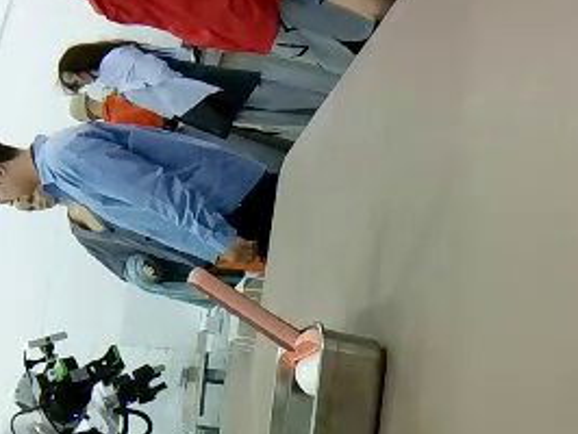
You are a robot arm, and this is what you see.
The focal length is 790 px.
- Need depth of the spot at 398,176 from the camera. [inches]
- Maybe 26.9 inches.
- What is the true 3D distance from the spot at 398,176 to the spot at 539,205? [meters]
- Around 0.267 meters.
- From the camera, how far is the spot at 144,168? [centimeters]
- 187.8 centimeters or so.
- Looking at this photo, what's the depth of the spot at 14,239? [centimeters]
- That's 468.8 centimeters.
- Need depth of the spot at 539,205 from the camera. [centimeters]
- I'd estimate 42.1 centimeters.
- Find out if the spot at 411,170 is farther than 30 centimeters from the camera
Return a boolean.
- True
